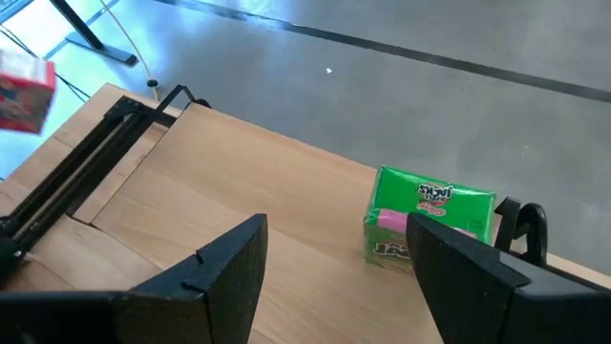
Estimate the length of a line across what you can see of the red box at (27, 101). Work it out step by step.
Real size ~ 7.7 cm
Endpoints: (27, 55), (27, 131)
Apparent size = 131 - 55 = 76 px
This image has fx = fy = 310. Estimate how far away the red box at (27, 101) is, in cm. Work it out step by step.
Distance = focal length * real size / apparent size = 310 * 7.7 / 76 = 31.4 cm
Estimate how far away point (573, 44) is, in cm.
168.8
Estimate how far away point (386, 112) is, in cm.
163.9
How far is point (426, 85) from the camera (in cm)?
169.2
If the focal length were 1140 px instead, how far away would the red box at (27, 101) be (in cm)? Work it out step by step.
Distance = focal length * real size / apparent size = 1140 * 7.7 / 76 = 115.5 cm
